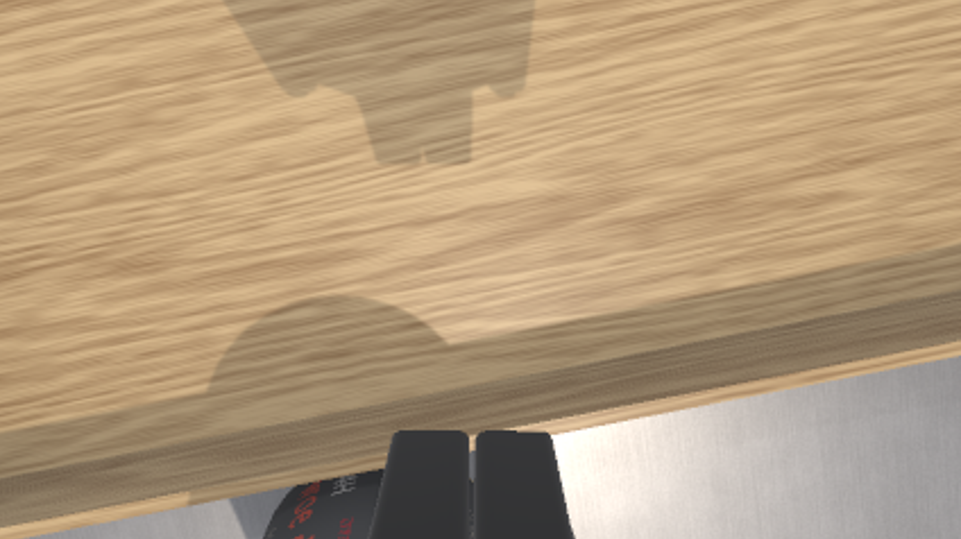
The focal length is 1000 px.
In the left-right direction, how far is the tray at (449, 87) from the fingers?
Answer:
0.5cm to the left to line up with the tray.
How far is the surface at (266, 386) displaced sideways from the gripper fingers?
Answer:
Close to 5.2cm to the left.
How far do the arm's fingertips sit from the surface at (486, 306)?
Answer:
Around 11.5cm to the surface at (486, 306).
